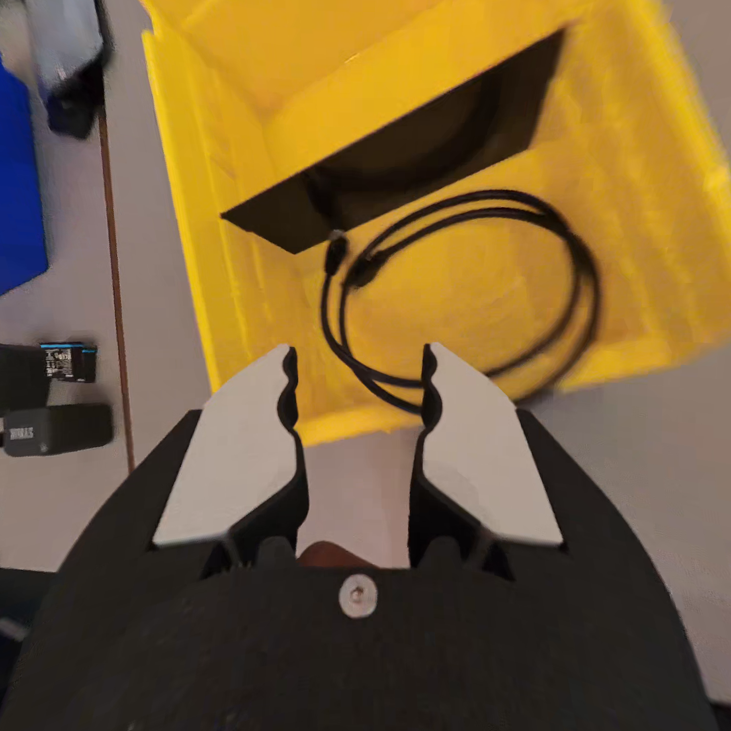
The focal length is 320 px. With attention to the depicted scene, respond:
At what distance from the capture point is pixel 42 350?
15.39 inches

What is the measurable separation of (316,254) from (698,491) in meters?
0.287

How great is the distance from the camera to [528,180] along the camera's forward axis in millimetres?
213

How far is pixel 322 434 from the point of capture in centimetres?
20.1

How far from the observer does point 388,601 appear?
1.88 inches

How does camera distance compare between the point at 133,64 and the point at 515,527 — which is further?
the point at 133,64

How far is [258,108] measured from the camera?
0.278m

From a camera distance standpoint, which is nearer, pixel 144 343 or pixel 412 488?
pixel 412 488

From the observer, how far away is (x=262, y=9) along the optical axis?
8.65 inches

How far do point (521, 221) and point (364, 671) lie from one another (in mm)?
244

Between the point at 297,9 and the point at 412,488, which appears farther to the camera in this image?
the point at 297,9

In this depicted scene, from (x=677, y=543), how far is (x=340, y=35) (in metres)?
0.399

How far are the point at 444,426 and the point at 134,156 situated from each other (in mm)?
438

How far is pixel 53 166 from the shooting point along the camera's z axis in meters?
0.412

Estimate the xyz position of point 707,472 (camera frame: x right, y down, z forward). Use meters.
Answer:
(0.189, 0.060, 0.179)

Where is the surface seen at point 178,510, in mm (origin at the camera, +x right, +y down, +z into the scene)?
(-38, 29, 64)

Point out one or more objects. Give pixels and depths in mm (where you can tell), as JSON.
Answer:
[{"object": "yellow bin", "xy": [604, 152], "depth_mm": 147}, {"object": "blue box", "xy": [3, 185], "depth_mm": 380}, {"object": "black divider", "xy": [416, 152], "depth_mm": 190}, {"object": "coiled black cord", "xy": [562, 302]}]

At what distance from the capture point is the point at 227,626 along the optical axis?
1.77 inches
